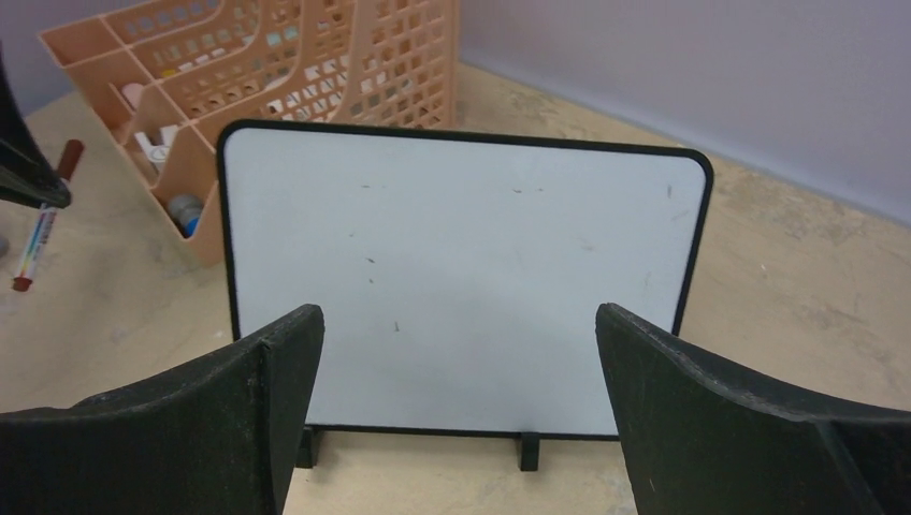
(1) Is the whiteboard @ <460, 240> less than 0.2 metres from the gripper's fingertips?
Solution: Yes.
